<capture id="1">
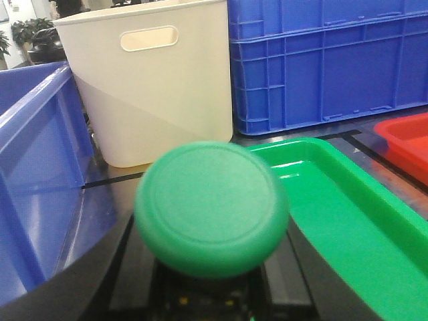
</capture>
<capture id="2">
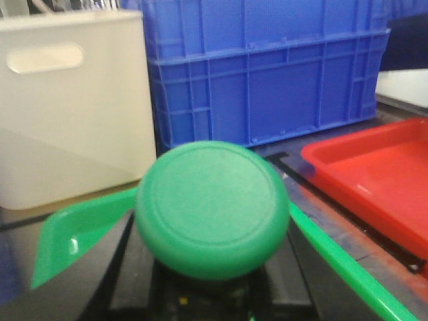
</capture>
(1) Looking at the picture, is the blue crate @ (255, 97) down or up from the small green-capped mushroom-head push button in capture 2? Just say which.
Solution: up
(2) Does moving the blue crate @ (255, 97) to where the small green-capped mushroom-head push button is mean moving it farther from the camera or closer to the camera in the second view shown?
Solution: closer
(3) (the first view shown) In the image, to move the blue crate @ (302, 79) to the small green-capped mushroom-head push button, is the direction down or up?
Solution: down
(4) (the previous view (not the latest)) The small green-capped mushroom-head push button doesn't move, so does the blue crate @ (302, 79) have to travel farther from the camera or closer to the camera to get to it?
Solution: closer
